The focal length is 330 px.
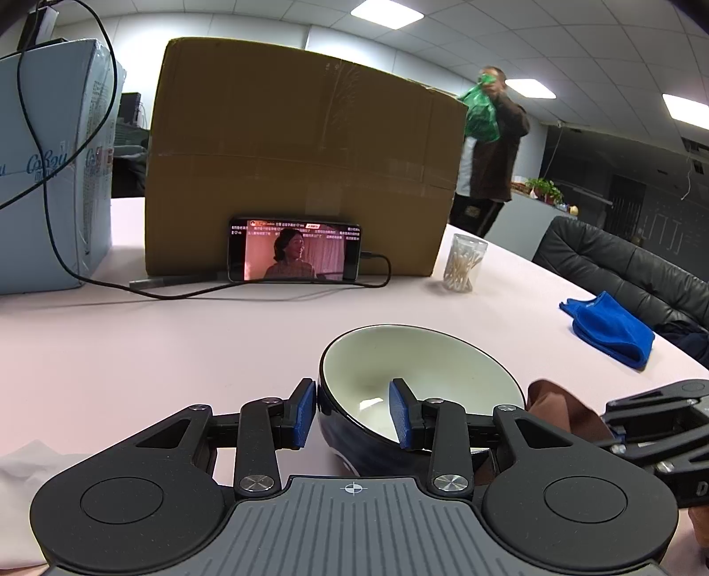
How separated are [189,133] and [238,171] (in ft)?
0.242

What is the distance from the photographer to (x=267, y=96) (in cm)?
30.7

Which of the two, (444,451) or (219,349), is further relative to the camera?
(219,349)

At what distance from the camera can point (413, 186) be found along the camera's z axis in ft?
1.423

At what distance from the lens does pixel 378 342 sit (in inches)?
7.78

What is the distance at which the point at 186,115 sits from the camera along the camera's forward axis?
0.915ft

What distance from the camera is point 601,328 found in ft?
1.364

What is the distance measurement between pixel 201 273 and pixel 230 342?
146mm

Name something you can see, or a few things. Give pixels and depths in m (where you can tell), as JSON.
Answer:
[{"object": "cardboard box", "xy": [301, 155], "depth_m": 0.356}, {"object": "bowl", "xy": [412, 377]}, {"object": "pink worktop", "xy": [177, 346], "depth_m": 0.241}]

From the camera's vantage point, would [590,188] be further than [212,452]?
Yes

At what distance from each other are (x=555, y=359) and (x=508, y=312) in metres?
0.124

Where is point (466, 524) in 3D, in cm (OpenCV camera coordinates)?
(2.0, 4.0, 4.8)

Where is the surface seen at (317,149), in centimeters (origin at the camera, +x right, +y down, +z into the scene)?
(-4.4, -18.6, 36.1)

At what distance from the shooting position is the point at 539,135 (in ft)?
15.623

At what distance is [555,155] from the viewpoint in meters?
4.731

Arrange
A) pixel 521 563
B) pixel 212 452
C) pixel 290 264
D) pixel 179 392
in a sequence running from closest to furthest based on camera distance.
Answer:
pixel 521 563
pixel 212 452
pixel 179 392
pixel 290 264

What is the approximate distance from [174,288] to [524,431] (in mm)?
357

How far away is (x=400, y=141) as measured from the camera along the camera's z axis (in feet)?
1.303
